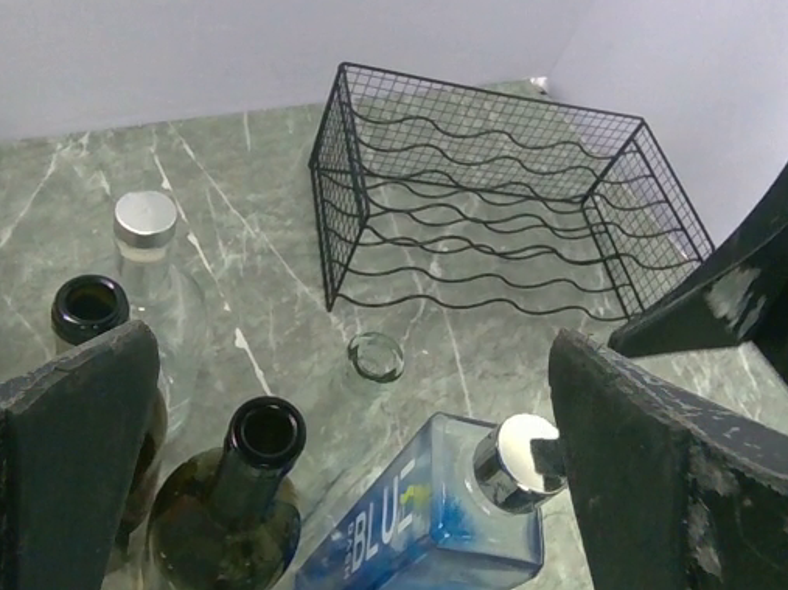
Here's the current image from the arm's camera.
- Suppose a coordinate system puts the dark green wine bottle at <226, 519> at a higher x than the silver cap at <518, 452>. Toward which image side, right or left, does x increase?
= left
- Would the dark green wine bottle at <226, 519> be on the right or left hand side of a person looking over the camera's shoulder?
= left
